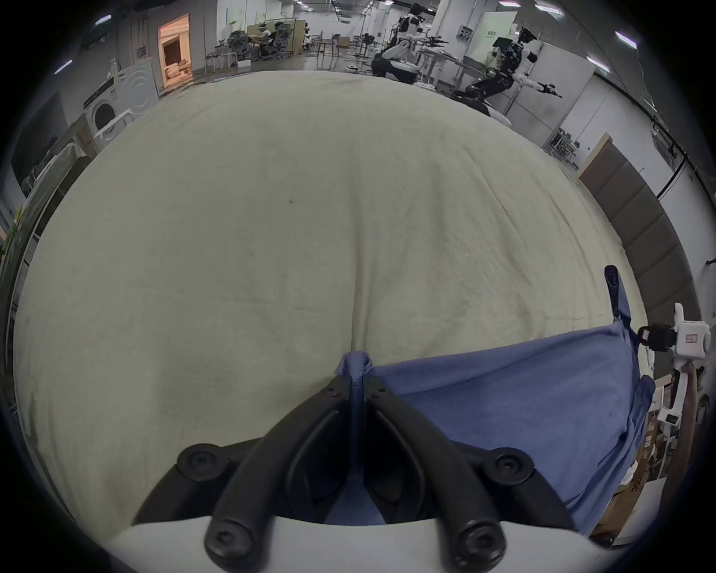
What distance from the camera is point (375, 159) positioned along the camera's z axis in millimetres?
178

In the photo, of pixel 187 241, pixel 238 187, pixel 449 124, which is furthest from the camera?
pixel 449 124

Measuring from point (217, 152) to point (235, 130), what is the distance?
54 millimetres

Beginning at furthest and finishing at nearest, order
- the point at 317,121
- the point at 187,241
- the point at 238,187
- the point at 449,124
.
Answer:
the point at 449,124 > the point at 317,121 > the point at 238,187 > the point at 187,241

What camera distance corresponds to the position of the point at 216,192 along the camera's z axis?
0.431 feet

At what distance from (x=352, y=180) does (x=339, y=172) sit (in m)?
0.015

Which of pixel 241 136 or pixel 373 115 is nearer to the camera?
pixel 241 136

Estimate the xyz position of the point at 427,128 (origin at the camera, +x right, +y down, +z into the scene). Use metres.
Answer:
(0.109, -0.249, 0.257)

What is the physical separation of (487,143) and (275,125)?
383 millimetres

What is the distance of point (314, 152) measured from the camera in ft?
0.557

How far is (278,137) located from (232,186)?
9.0 cm

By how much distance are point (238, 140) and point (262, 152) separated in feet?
0.164

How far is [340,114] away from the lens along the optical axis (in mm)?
226

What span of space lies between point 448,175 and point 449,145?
101 millimetres

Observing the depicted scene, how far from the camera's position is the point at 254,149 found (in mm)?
163

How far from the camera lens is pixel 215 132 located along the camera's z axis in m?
0.177

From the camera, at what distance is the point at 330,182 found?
0.151m

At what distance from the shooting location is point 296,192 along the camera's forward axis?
141mm

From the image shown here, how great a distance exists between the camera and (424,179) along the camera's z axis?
0.582 feet

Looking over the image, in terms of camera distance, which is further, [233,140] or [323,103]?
[323,103]

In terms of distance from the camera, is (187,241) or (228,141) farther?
(228,141)

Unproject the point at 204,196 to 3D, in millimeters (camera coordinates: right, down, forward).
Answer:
(-120, -71, 128)

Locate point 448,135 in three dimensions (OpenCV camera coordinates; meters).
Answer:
(0.143, -0.242, 0.260)
